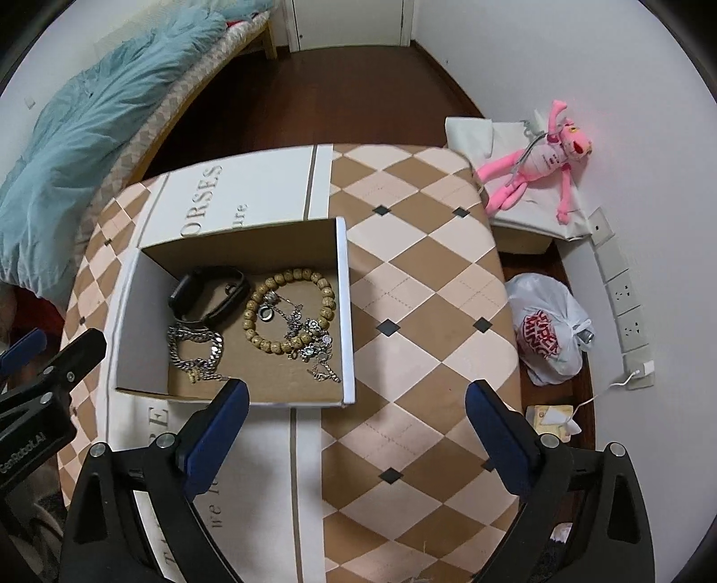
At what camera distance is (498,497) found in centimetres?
16.9

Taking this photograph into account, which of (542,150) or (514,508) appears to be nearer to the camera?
(514,508)

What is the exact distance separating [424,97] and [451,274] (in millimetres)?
1371

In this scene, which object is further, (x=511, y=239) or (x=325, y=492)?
(x=511, y=239)

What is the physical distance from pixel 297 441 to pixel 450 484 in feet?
0.417

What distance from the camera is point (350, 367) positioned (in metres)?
0.144

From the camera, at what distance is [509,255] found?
2.385 feet

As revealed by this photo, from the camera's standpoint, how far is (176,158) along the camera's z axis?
971mm

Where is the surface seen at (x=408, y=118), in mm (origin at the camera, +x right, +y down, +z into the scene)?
(231, -830, 1016)

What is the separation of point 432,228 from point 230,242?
185mm

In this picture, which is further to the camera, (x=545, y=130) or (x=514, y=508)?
(x=545, y=130)

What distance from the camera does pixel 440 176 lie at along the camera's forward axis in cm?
28.3

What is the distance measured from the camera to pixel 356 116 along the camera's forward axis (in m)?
1.017

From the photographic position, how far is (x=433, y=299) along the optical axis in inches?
9.12

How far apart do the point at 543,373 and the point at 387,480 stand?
591mm

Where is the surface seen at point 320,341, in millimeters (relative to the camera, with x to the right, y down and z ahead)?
(-29, 29, 219)

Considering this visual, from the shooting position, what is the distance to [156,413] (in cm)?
19.6

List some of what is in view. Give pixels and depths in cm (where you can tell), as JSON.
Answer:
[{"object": "thin charm chain", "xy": [314, 341]}, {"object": "pink plush toy", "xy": [538, 157], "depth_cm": 52.0}, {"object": "plastic bag", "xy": [551, 332], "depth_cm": 46.9}, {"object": "silver link chain", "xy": [197, 345]}, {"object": "wooden bead bracelet", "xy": [291, 275]}, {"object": "brown-and-cream checked cloth", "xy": [426, 314], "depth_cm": 22.7}]
